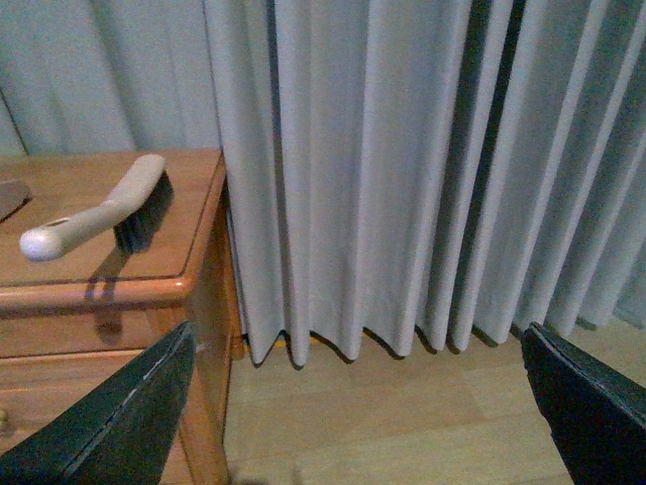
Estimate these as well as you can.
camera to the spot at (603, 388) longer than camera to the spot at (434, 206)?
No.
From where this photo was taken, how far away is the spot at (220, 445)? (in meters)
0.609
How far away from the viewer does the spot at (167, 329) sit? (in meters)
0.417
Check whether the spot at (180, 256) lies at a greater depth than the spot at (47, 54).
No.
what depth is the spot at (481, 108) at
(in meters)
0.673
